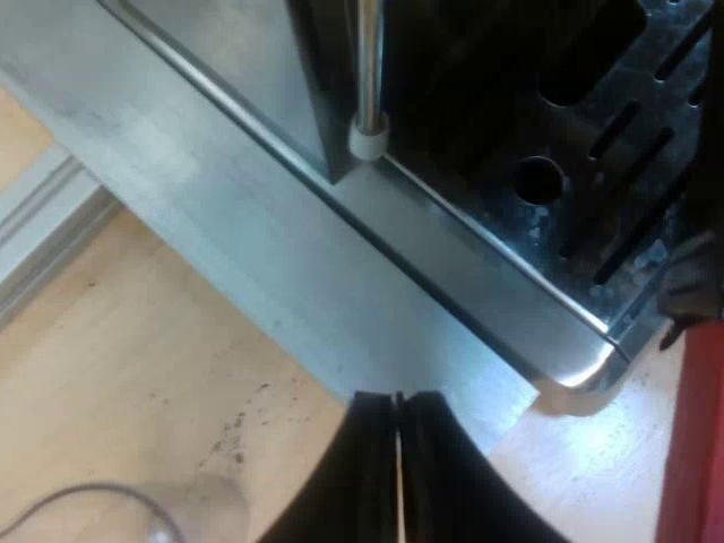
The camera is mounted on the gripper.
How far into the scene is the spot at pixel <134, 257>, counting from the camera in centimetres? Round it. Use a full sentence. From the viewpoint of this photo, the spot at pixel <134, 257> is 31 cm away.
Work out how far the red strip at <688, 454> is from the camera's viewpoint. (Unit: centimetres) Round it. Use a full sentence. The red strip at <688, 454> is at a depth of 11 cm.
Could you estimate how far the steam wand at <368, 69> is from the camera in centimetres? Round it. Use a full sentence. In camera coordinates, the steam wand at <368, 69> has a depth of 19 cm.
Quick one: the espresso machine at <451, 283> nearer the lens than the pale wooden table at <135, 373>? yes
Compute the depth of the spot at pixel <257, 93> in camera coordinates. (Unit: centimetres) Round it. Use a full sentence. The distance from the camera to the spot at pixel <257, 93> comes out to 26 cm.
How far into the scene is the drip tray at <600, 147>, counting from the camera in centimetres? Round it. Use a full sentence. The camera sees the drip tray at <600, 147> at a depth of 26 cm.
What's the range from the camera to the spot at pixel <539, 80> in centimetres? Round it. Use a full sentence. The spot at pixel <539, 80> is at a depth of 27 cm.
